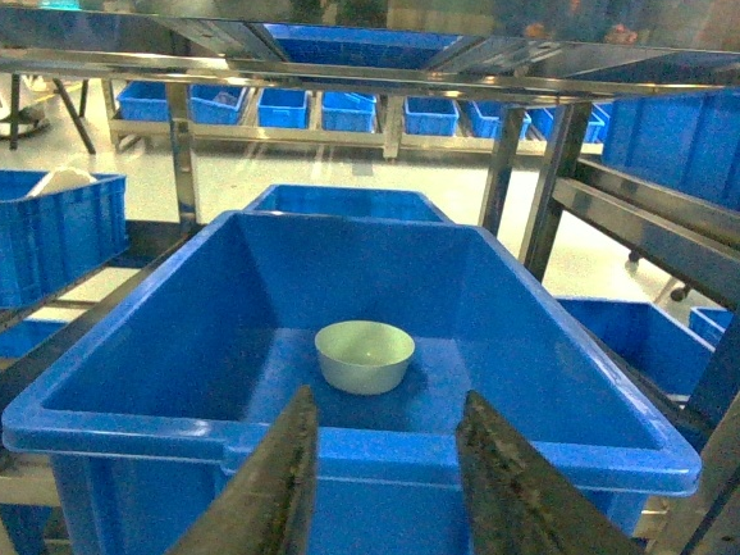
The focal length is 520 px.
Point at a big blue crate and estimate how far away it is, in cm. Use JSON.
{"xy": [114, 423], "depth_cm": 24.9}
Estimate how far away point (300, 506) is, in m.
0.080
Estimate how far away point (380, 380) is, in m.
0.568
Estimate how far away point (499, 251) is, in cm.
59.0
